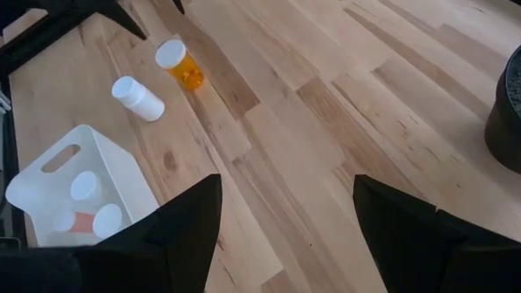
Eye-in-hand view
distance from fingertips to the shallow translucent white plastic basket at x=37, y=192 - 419 mm.
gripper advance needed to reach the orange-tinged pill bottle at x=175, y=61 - 297 mm.
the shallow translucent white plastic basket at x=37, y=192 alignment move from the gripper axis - Left by 317 mm, down by 147 mm.
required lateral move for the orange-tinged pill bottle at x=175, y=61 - Left.
